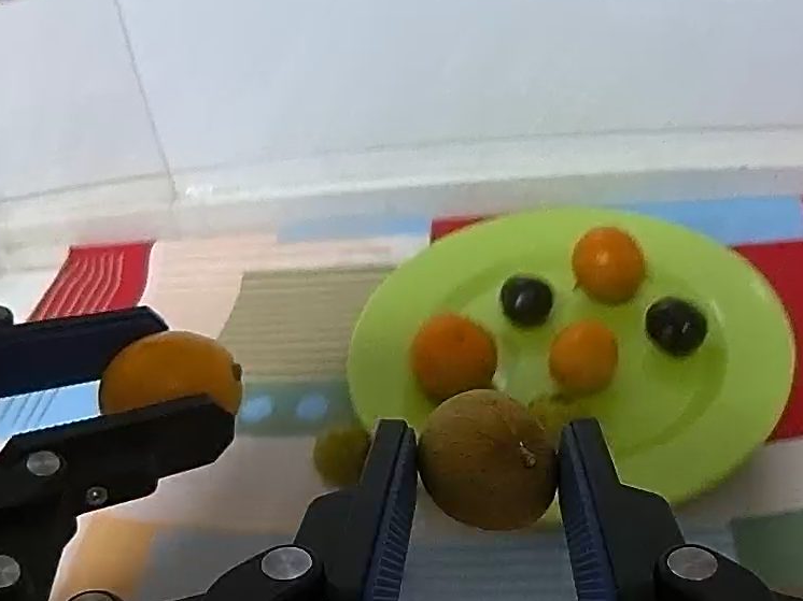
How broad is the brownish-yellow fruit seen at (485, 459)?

2.7 centimeters

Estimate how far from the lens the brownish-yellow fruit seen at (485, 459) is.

11.0 centimeters

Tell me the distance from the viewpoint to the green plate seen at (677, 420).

28.5 centimeters

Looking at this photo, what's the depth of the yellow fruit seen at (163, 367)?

14.0 centimeters

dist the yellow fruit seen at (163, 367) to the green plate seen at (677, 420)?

22.2 centimeters

